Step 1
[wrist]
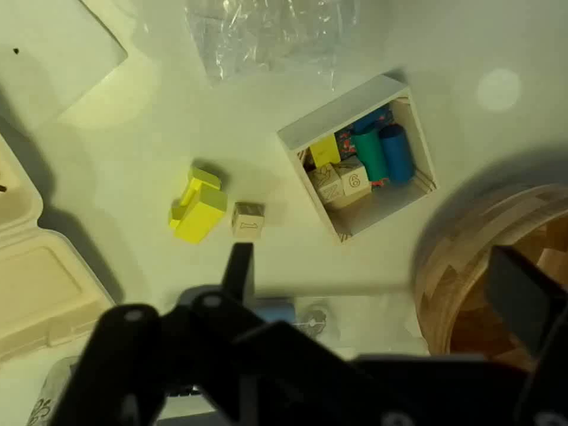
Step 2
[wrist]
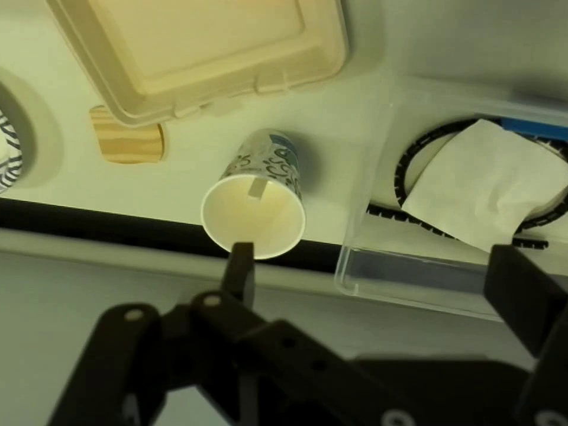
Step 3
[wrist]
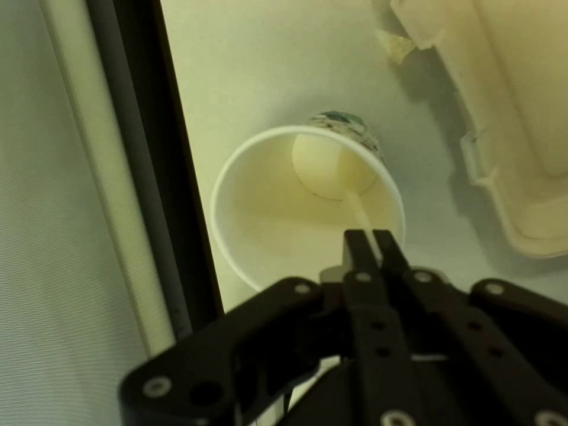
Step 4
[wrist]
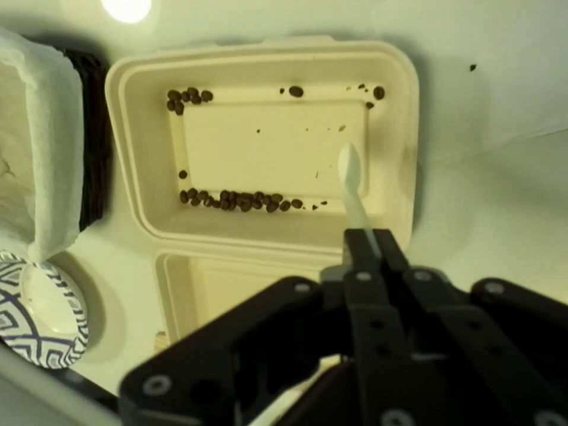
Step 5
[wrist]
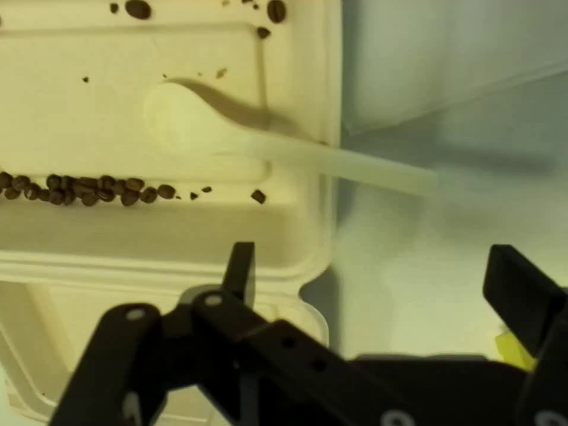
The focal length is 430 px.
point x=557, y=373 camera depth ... 8.1 centimetres
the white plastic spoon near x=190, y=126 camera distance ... 22.0 centimetres
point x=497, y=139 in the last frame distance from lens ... 19.8 centimetres
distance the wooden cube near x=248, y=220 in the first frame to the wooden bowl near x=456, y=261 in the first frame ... 22.5 centimetres
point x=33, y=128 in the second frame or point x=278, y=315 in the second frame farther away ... point x=278, y=315 in the second frame
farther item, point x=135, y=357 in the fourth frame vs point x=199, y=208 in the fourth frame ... point x=135, y=357 in the fourth frame
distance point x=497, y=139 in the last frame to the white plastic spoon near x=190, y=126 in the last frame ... 14.7 centimetres
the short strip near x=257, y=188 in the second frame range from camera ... 42.5 centimetres
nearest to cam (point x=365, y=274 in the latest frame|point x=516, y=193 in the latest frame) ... point x=516, y=193 in the latest frame
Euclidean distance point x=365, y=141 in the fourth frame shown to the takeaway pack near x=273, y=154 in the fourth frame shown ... 7.7 centimetres
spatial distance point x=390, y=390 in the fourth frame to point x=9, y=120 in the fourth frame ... 47.1 centimetres
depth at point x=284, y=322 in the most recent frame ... 9.8 centimetres
